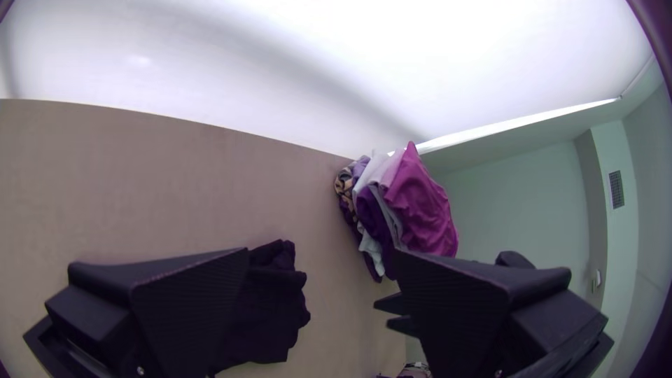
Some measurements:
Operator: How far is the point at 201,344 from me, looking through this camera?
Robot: Approximately 0.063 metres.
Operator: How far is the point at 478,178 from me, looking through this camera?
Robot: Approximately 1.569 metres.
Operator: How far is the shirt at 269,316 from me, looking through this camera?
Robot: Approximately 0.330 metres.
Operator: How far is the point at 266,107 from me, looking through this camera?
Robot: Approximately 0.466 metres.
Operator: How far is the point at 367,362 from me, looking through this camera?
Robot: Approximately 0.541 metres.
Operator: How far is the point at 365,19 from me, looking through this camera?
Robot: Approximately 0.288 metres.
